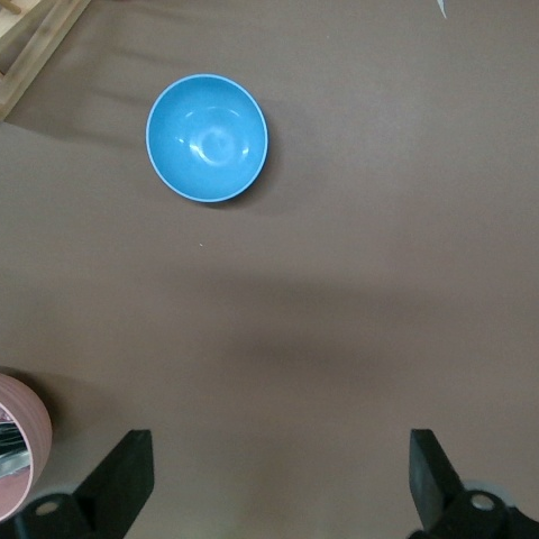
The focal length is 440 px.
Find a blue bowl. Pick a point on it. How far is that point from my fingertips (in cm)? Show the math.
Where the fingertips would meet: pixel (282, 438), depth ≈ 16.4 cm
Blue bowl: pixel (208, 139), depth ≈ 51.1 cm
Forward = object depth - fingertip depth = 51.1 - 16.4 = 34.7 cm
Right of the fingertips ≈ -11.0 cm
Down from the fingertips ≈ -22.1 cm
Distance = √(forward² + right² + down²) = √(34.7² + (-11.0)² + (-22.1)²) = 42.6 cm
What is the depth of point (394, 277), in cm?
54.5
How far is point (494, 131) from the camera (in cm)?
50.6
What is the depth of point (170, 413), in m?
0.597
